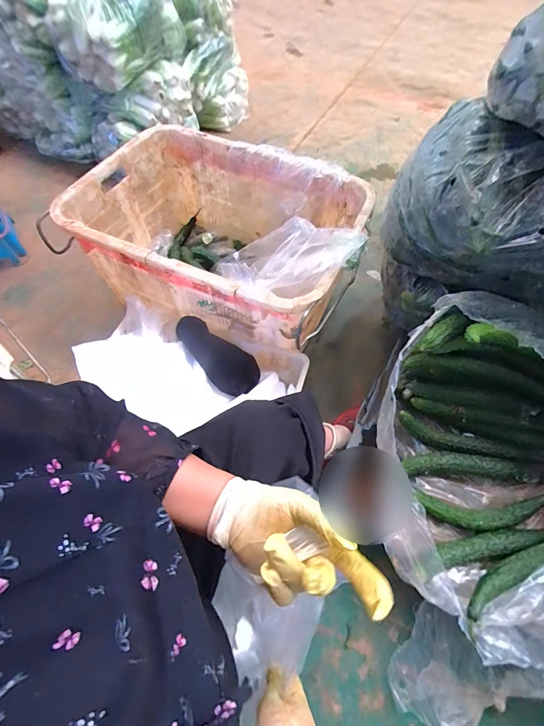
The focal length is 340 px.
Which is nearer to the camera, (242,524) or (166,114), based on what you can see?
(242,524)

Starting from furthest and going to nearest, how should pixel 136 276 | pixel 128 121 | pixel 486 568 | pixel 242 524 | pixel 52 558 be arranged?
1. pixel 128 121
2. pixel 136 276
3. pixel 486 568
4. pixel 242 524
5. pixel 52 558

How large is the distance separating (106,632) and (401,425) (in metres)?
0.651

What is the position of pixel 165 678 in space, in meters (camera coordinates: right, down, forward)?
(-0.063, 0.184, 0.196)

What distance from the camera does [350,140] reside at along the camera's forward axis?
5.544ft

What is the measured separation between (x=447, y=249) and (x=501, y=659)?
655mm

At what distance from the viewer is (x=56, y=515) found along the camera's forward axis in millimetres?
188

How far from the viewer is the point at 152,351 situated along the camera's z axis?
784 mm

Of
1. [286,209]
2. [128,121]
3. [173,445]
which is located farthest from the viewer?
[128,121]

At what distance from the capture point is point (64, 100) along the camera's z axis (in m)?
1.171

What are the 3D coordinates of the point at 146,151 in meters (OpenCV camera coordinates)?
(-0.345, -0.583, 0.924)

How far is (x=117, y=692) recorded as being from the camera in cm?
17.5

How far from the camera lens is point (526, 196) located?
0.526 metres

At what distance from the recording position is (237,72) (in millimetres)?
1447

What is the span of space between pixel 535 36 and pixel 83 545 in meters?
0.808

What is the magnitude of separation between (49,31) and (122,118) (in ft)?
0.873

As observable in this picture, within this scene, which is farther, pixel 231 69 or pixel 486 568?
pixel 231 69

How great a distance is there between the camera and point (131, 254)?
0.696 metres

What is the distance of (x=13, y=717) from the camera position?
0.479 ft

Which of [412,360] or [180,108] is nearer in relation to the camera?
[412,360]

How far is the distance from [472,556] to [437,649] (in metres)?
0.215

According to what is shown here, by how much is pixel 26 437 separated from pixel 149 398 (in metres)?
0.557

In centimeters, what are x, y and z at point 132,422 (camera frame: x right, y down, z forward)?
(-14.8, 6.3, 35.6)
